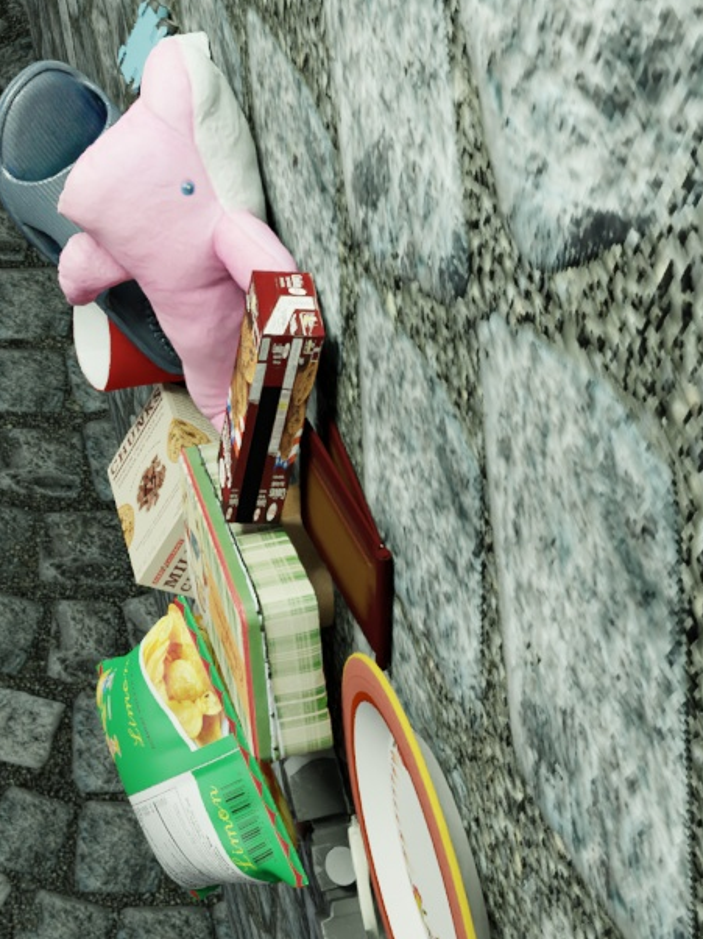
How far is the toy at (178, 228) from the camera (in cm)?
84.5
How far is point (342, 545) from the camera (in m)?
0.757
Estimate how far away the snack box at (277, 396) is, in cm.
77.7
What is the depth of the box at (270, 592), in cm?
87.0
